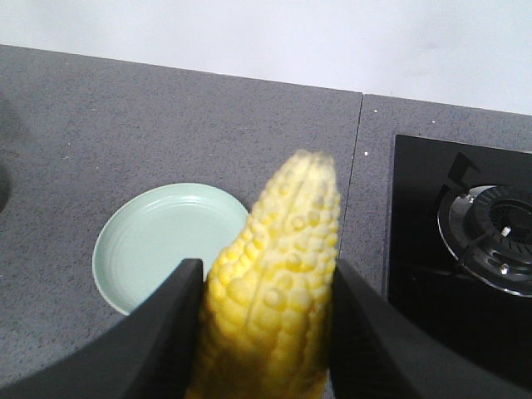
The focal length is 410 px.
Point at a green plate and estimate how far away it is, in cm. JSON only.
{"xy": [172, 224], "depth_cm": 55.4}
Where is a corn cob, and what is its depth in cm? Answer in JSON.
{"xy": [264, 316], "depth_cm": 9.7}
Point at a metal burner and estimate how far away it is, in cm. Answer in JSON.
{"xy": [485, 222], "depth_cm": 51.3}
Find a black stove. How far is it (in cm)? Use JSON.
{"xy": [460, 276], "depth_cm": 50.2}
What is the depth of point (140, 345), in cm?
7.3
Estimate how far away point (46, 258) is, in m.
0.530
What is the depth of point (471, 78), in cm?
69.0
